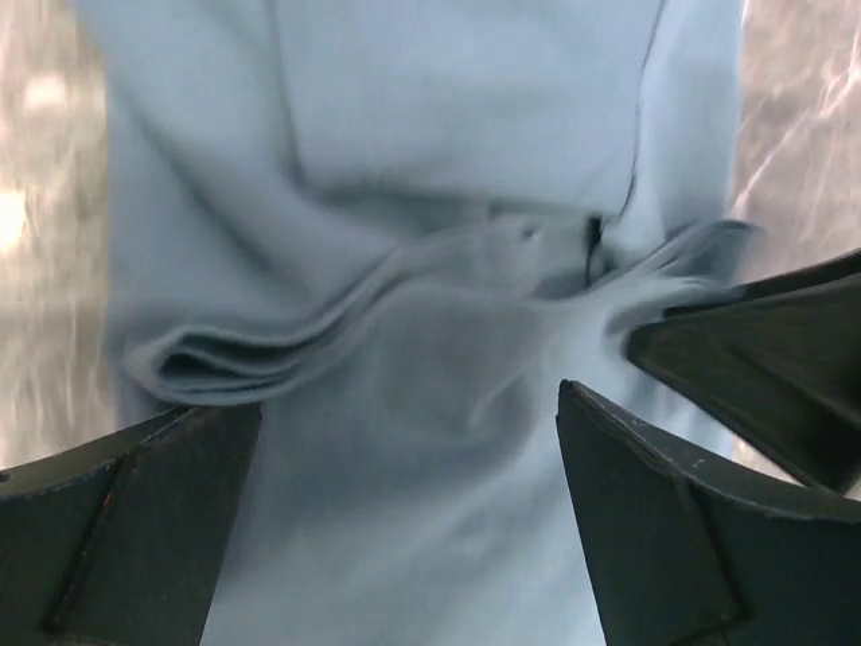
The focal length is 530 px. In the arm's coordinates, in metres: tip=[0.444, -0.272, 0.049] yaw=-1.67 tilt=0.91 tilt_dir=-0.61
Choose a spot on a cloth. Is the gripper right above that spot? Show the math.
Cloth: pixel (359, 187)
Going straight down, the gripper lands at: (364, 370)
Offset right in the image ~ -0.003 m
Offset up in the image ~ 0.058 m
Image right, in the arm's axes = (cos(yaw), sin(yaw)) = (cos(-1.67), sin(-1.67)) = (-0.099, -0.995)
Image up, in the arm's axes = (-sin(yaw), cos(yaw)) = (0.995, -0.099)
Move = offset right * image right + offset up * image up = -0.003 * (-0.099, -0.995) + 0.058 * (0.995, -0.099) = (0.058, -0.003) m
Target = tip + move = (0.444, -0.272) + (0.058, -0.003) = (0.502, -0.275) m
Distance to move = sqrt(0.058**2 + (-0.003)**2) = 0.058 m
Lined up (within 0.02 m)? 0.058 >= 0.02, so no
